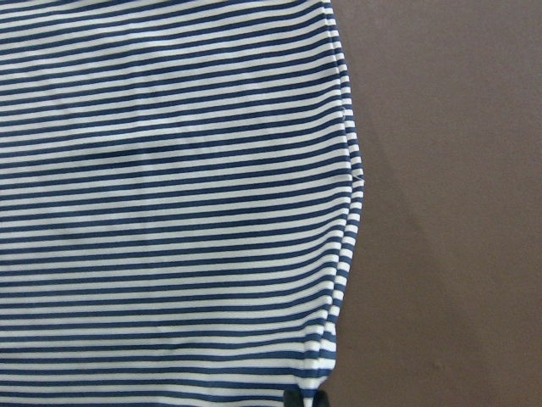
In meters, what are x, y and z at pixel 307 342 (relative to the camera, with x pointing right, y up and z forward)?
(0.016, -0.064, 0.179)

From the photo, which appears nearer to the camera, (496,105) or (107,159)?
(496,105)

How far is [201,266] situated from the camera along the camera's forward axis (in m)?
0.215

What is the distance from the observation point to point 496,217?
19.8 centimetres

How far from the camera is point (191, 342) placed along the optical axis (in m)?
0.207

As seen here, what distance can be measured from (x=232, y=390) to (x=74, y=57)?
0.214 meters

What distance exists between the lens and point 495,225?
198 millimetres

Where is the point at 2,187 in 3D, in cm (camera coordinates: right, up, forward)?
(-16.1, 0.9, 23.3)

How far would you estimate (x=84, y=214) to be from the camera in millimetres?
226

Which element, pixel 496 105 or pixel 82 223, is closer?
pixel 496 105

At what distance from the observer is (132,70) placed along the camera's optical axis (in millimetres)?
235

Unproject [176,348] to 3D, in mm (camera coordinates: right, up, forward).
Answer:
(-51, -78, 209)

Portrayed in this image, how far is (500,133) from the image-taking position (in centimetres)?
20.0

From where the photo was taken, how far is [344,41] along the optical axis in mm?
212

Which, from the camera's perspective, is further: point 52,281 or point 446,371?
point 52,281

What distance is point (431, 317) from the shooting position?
0.652 ft

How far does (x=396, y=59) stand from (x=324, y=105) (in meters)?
0.044

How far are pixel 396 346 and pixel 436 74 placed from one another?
14.3 centimetres

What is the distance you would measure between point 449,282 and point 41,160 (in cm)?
23.9

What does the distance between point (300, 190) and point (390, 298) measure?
0.073 metres

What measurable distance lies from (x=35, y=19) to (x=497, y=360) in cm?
32.9
